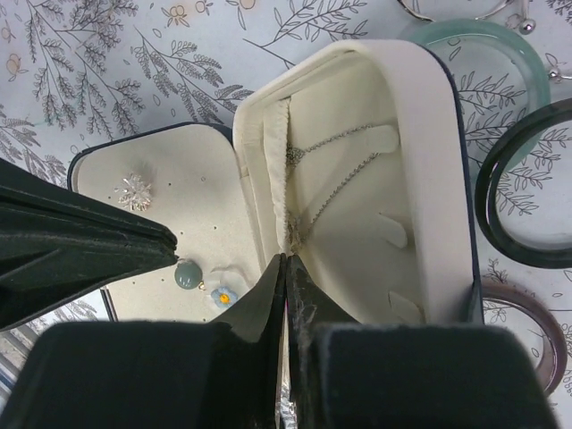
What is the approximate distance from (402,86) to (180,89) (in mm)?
158

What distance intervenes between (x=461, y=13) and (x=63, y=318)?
33.2 centimetres

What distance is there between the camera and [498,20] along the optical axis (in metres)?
0.153

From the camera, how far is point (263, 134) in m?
0.155

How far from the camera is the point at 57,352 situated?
3.3 centimetres

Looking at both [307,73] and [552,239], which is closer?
[307,73]

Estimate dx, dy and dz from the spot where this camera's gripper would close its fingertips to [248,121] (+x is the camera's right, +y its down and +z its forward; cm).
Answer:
(-1.7, -6.1, 0.3)

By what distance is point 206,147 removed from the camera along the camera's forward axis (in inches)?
6.58

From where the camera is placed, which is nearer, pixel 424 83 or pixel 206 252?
pixel 424 83

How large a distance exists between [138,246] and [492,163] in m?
0.151

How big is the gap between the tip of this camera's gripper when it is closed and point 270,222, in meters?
0.025

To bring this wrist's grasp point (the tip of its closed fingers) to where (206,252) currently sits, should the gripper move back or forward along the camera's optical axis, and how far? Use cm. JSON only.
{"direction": "forward", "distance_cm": 3.3}

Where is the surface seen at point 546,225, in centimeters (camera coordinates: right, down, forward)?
(12.4, 0.3, 16.6)

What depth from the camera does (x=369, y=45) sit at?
3.41 inches

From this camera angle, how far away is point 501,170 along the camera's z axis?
0.511 feet

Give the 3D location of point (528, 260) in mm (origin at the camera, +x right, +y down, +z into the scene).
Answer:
(116, 20, 168)

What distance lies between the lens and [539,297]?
0.572 feet

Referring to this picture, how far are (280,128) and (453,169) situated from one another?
0.078 meters

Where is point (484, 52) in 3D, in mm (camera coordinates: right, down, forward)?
(89, -75, 157)

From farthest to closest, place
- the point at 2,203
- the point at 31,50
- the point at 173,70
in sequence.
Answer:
the point at 31,50
the point at 173,70
the point at 2,203

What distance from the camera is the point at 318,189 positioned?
0.139 metres

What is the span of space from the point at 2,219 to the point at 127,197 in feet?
0.243

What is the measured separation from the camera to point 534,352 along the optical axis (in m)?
0.181

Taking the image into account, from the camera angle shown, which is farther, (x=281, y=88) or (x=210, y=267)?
(x=210, y=267)

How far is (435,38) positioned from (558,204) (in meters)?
0.096

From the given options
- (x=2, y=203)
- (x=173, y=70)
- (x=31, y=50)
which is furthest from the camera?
(x=31, y=50)

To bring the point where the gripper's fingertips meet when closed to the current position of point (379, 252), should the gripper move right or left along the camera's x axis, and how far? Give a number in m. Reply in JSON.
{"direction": "right", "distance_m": 0.030}
